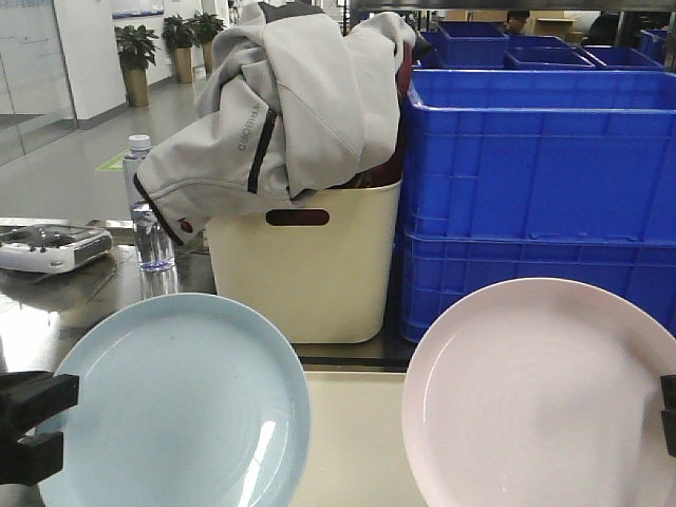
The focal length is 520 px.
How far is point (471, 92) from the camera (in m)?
0.869
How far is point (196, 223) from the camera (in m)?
0.565
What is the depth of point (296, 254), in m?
0.655
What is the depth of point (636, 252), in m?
0.641
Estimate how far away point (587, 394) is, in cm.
33.9
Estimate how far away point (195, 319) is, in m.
0.404
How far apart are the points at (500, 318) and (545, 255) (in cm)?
33.2
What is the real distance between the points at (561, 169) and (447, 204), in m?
0.137
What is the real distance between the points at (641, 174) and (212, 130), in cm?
48.9
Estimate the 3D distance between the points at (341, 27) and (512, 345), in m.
0.405
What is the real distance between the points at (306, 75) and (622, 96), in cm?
60.3
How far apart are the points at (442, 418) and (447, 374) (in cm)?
3.0
